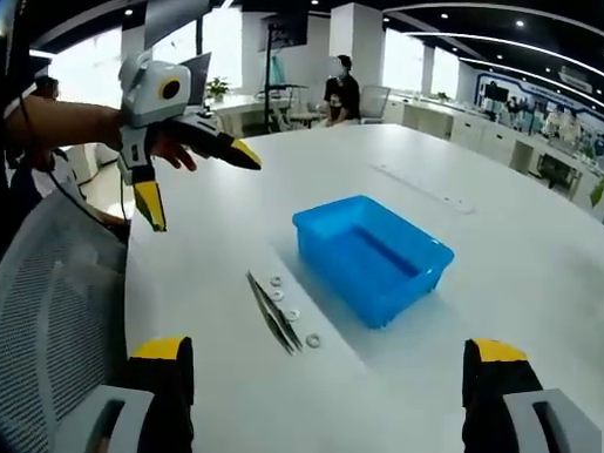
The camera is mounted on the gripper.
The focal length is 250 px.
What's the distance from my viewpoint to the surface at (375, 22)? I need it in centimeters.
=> 317.1 cm, roughly.
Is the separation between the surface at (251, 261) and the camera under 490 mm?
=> yes
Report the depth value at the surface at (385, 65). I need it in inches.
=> About 152.8 in.
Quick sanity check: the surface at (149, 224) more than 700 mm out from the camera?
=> no
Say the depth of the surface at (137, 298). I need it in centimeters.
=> I'd say 25.7 cm.
